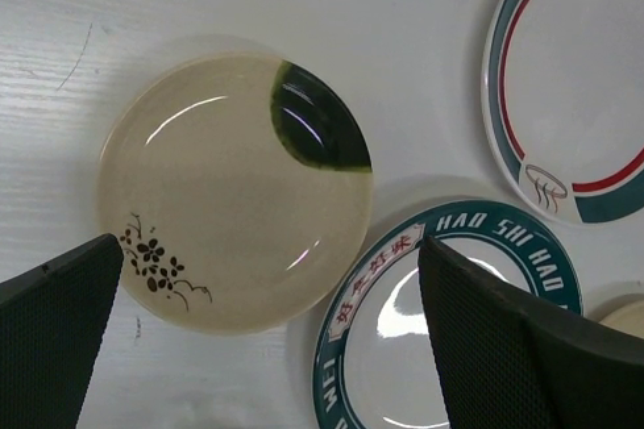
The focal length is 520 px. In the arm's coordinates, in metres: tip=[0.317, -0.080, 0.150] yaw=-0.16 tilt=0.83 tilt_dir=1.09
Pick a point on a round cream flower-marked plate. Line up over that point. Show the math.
Round cream flower-marked plate: pixel (236, 182)
Where the gripper would land: (194, 190)
Error right in the picture ≈ 0.023 m
Error up in the picture ≈ 0.005 m
Picture right, in the arm's axes = (cos(yaw), sin(yaw)) = (cos(-0.16), sin(-0.16)) = (0.987, -0.159)
Picture up, in the arm's axes = (-sin(yaw), cos(yaw)) = (0.159, 0.987)
Move = error right * picture right + error up * picture up = 0.023 * (0.987, -0.159) + 0.005 * (0.159, 0.987) = (0.023, 0.001) m
Target = tip + move = (0.317, -0.080) + (0.023, 0.001) = (0.340, -0.079) m
Distance to move = sqrt(0.023^2 + 0.001^2) = 0.023 m
Lined up before the move (within 0.02 m)? 0.023 >= 0.02, so no
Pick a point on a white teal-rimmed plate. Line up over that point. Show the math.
White teal-rimmed plate: pixel (595, 63)
Where the gripper would land: (194, 190)
Error right in the picture ≈ 0.269 m
Error up in the picture ≈ 0.079 m
Picture right, in the arm's axes = (cos(yaw), sin(yaw)) = (cos(-0.16), sin(-0.16)) = (0.987, -0.159)
Picture up, in the arm's axes = (-sin(yaw), cos(yaw)) = (0.159, 0.987)
Move = error right * picture right + error up * picture up = 0.269 * (0.987, -0.159) + 0.079 * (0.159, 0.987) = (0.278, 0.035) m
Target = tip + move = (0.317, -0.080) + (0.278, 0.035) = (0.595, -0.045) m
Distance to move = sqrt(0.278^2 + 0.035^2) = 0.280 m
Lined up before the move (within 0.02 m)? 0.280 >= 0.02, so no
